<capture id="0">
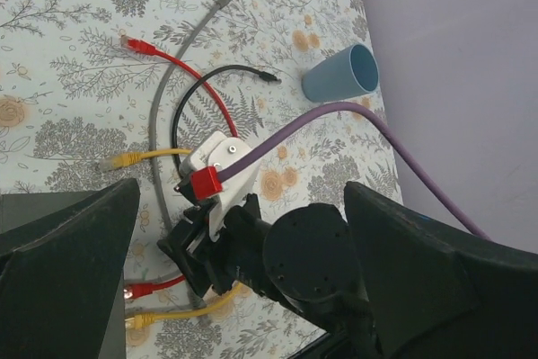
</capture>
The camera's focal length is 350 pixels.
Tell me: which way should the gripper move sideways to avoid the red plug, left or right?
right
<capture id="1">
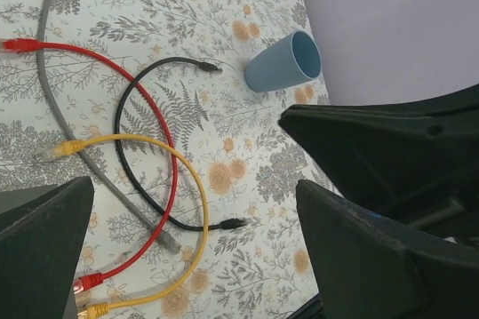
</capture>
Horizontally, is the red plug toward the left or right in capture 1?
left
